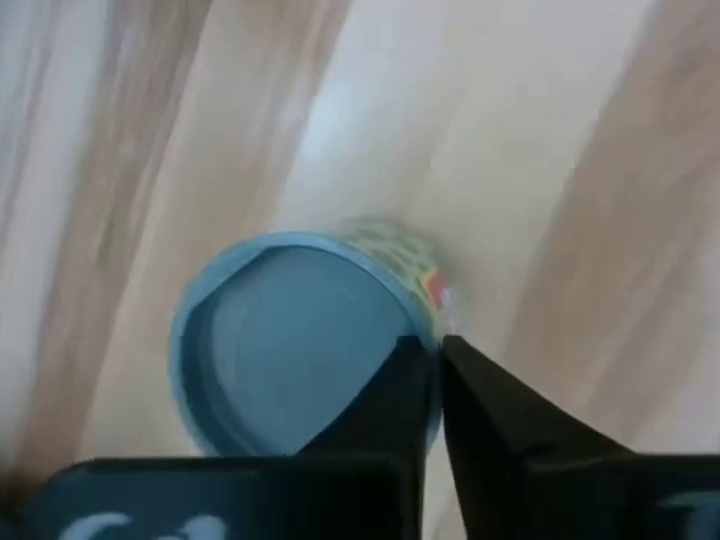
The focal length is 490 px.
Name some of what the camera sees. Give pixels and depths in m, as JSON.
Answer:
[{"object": "blue-topped can", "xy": [296, 360], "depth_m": 0.119}]

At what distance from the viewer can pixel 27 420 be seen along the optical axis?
204 millimetres

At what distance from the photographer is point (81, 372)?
196mm

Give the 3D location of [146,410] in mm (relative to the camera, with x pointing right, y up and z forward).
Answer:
(-84, -55, 195)

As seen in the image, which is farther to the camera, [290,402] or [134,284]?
[134,284]

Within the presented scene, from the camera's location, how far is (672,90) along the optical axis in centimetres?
14.6

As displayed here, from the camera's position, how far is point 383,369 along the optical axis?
0.09 meters

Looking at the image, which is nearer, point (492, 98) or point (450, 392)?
point (450, 392)

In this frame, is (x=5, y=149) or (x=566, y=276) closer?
(x=566, y=276)

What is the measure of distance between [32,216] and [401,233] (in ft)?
0.45

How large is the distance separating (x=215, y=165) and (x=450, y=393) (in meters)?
0.12

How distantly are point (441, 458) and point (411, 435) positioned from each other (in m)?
0.13

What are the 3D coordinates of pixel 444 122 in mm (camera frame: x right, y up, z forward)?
(28, 48, 158)

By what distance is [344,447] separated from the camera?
2.35 inches

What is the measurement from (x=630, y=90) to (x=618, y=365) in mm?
92

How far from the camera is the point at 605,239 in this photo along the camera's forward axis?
0.516ft

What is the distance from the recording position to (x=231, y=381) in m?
0.12

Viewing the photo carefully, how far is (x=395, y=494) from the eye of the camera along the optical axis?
0.04 m
